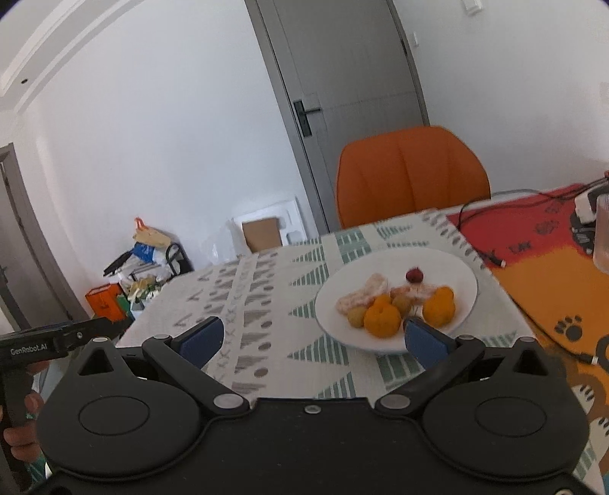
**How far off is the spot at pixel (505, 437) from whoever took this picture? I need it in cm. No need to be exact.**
4 centimetres

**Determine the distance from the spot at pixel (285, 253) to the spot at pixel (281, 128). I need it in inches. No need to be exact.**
49 inches

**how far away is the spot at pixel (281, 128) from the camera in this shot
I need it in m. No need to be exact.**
1.60 metres

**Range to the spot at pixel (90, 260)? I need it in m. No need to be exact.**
2.01 metres

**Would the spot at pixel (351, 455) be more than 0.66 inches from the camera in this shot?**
yes

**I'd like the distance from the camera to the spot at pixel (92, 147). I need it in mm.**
1592 millimetres

